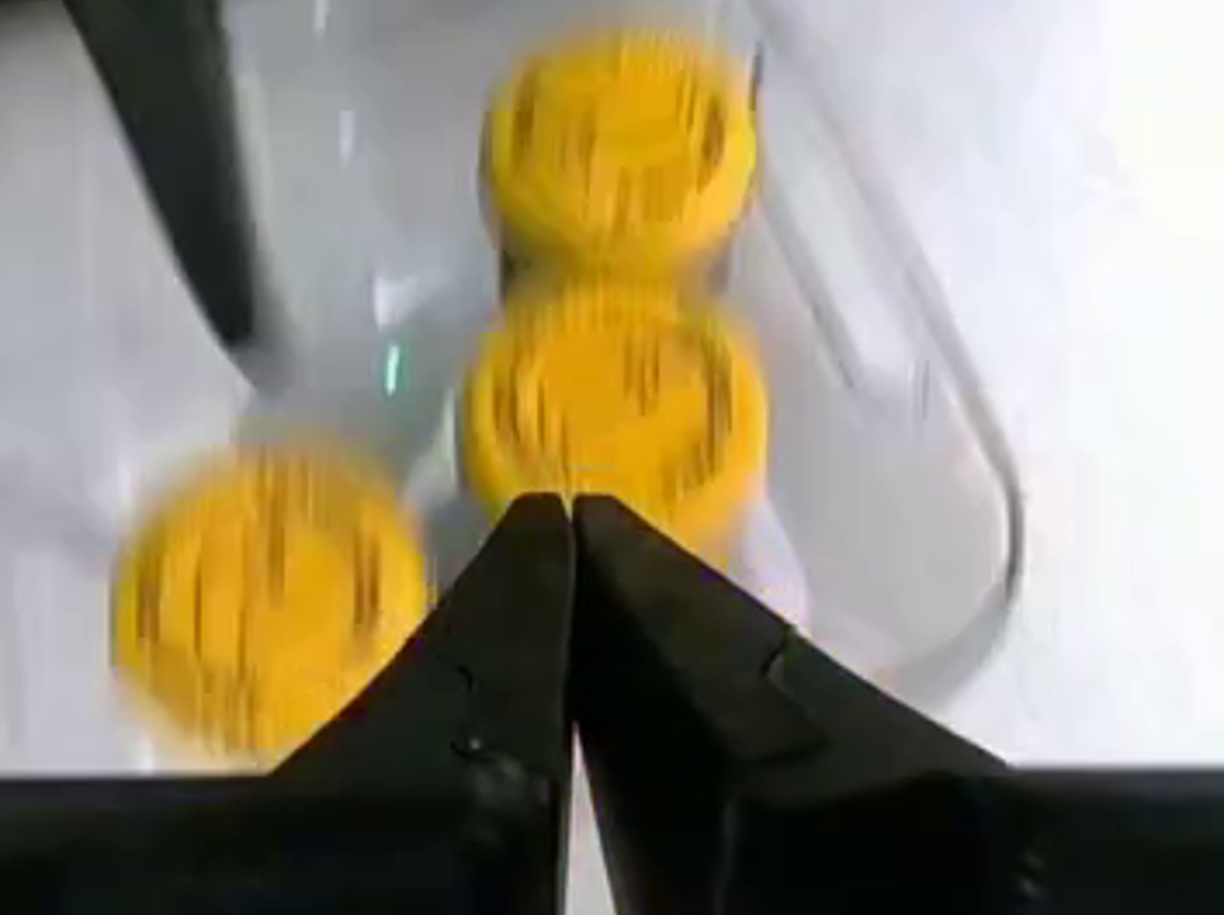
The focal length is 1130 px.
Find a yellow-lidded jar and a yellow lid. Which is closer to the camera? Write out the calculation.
Yellow-lidded jar: pixel (625, 133), depth ≈ 20.4 cm
Yellow lid: pixel (615, 386), depth ≈ 17.7 cm
Depths: 17.7 < 20.4
Answer: yellow lid
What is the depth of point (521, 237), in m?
0.203
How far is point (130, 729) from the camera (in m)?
0.273
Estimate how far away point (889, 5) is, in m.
0.337
